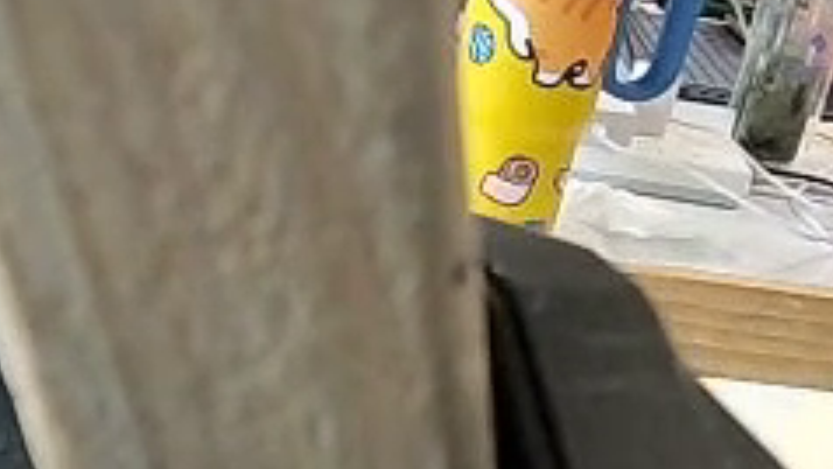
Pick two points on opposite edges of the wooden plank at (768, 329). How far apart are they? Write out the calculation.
Real span: about 2.2 cm
Endpoints: (761, 384), (774, 283)
Span in the image = sqrt((774 - 761)^2 + (384 - 283)^2) = 102 px
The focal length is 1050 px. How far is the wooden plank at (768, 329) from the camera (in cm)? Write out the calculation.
Depth = focal length * real span / span in the image = 1050 * 2.2 / 102 = 22.6 cm
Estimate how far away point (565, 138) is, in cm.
56.4
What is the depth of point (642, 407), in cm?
6.3
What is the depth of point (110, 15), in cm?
5.4
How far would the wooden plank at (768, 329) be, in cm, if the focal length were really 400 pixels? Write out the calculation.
Depth = focal length * real span / span in the image = 400 * 2.2 / 102 = 8.6 cm
